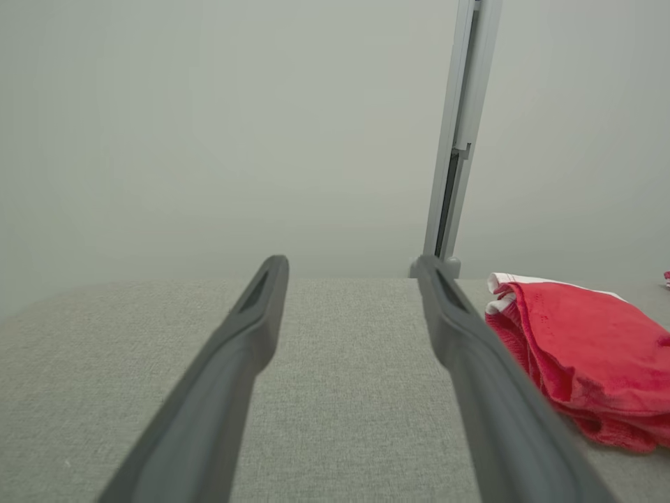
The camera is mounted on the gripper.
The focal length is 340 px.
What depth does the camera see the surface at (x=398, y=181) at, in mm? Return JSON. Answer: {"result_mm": 729}
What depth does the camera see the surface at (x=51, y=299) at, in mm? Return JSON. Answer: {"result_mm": 420}
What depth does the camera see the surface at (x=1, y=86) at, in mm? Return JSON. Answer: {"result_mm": 659}
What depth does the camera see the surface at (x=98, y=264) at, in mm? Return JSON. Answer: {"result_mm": 807}
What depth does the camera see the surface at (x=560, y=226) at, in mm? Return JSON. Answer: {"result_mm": 780}
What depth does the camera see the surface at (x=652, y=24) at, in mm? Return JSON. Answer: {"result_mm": 600}
